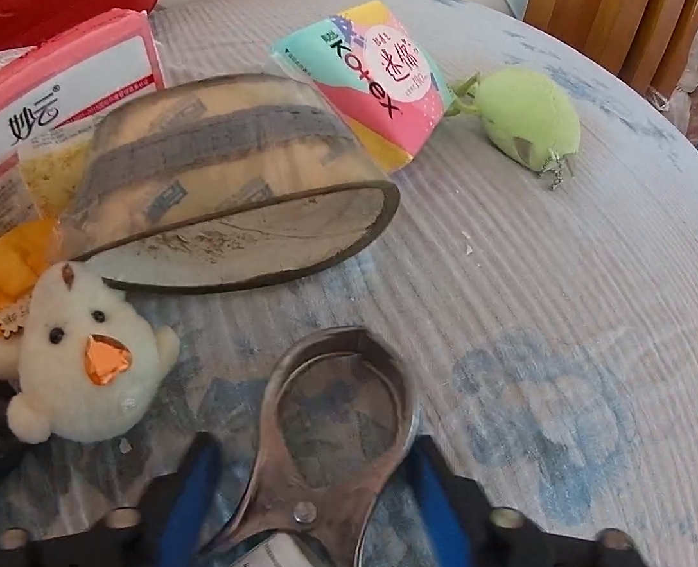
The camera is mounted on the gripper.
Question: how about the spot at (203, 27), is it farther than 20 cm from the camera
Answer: Yes

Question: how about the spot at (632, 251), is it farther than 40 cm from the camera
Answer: No

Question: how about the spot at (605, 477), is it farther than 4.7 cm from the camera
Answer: Yes

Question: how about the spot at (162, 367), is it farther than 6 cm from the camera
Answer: Yes

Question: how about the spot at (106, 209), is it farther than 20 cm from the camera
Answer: No

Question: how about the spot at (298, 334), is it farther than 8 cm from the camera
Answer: Yes

